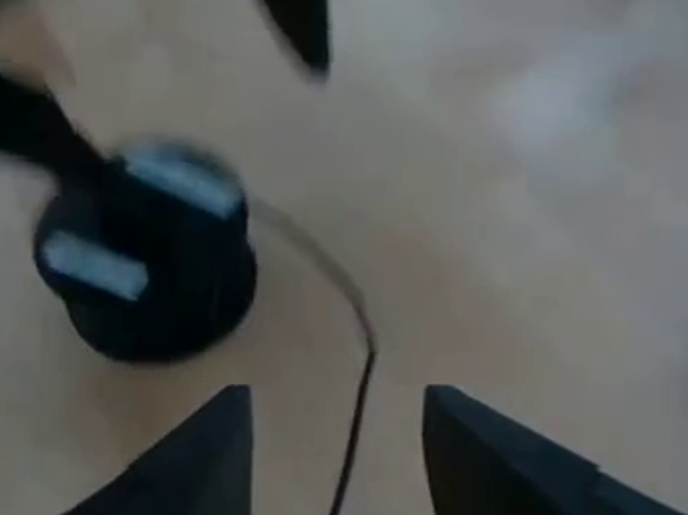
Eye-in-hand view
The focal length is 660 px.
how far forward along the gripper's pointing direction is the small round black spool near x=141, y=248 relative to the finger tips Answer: 97 mm
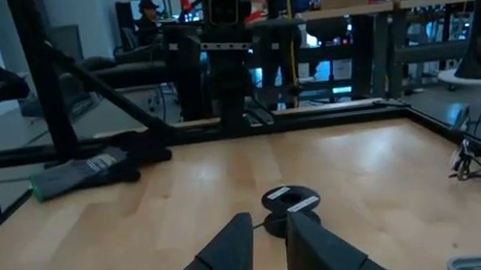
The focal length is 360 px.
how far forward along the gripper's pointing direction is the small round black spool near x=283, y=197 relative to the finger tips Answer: 287 mm
